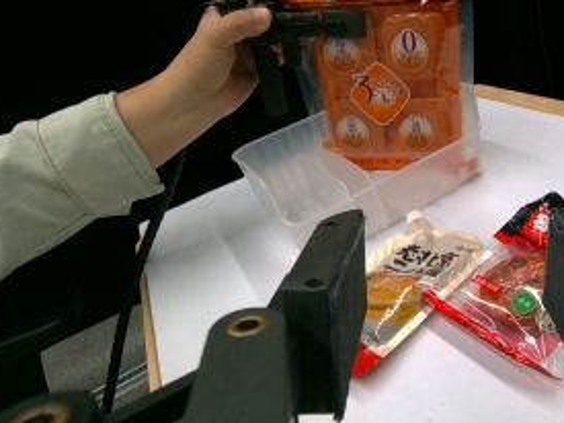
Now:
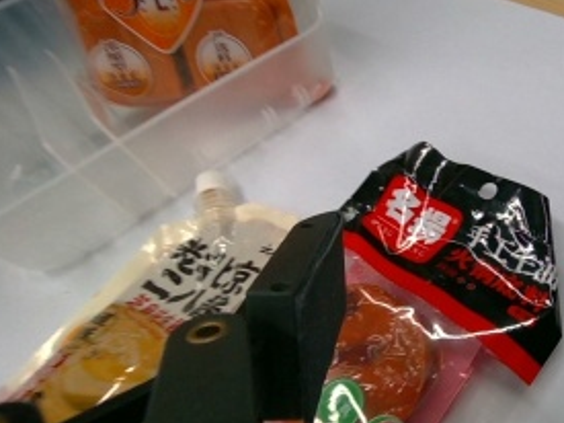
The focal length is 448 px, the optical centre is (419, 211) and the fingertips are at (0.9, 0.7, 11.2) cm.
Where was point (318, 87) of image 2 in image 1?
[473, 169]
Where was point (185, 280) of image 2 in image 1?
[409, 264]
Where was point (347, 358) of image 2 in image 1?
[529, 283]
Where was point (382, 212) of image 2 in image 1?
[531, 226]
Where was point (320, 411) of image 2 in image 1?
[513, 305]
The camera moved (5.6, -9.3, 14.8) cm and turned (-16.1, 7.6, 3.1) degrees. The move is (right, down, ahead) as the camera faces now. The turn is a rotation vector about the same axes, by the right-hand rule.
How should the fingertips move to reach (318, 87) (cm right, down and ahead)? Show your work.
Same point in image 1: (473, 169)
Lens distortion: small
Without the rotation = (473, 169) rotated by (16.1, -7.6, -3.1) degrees = (409, 34)
Parallax in x = 409 - 318 = 91 px
Pixels from centre = 409 - 419 = -10 px
Depth = (focal length * move right - pixels from centre * move ahead) / parallax = (448 * 5.6 - (-10) * 14.8) / 91 = (2508.8 - (-148)) / 91 = 2656.8 / 91 = 29.2 cm
Right of the camera = (x - centre x) * depth / focal length = (318 - 419) * 29.2 / 448 = -6.6 cm
Down from the camera = (y - centre y) * depth / focal length = (87 - 211) * 29.2 / 448 = -8.1 cm
Offset = (right, down, depth) - fingertips = (-6.6, -8.1, 29.2) - (0.9, 0.7, 11.2) = (-7.5, -8.8, 18.0) cm
Between the fingers? no
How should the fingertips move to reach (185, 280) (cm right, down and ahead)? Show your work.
Same point in image 1: (409, 264)
Lens distortion: small
Without the rotation = (409, 264) rotated by (16.1, -7.6, -3.1) degrees = (348, 139)
Parallax in x = 348 - 185 = 163 px
Pixels from centre = 348 - 419 = -71 px
Depth = (focal length * move right - pixels from centre * move ahead) / parallax = (448 * 5.6 - (-71) * 14.8) / 163 = (2508.8 - (-1050.8)) / 163 = 3559.6 / 163 = 21.8 cm
Right of the camera = (x - centre x) * depth / focal length = (185 - 419) * 21.8 / 448 = -11.4 cm
Down from the camera = (y - centre y) * depth / focal length = (280 - 211) * 21.8 / 448 = 3.4 cm
Offset = (right, down, depth) - fingertips = (-11.4, 3.4, 21.8) - (0.9, 0.7, 11.2) = (-12.3, 2.7, 10.6) cm
Between the fingers? no
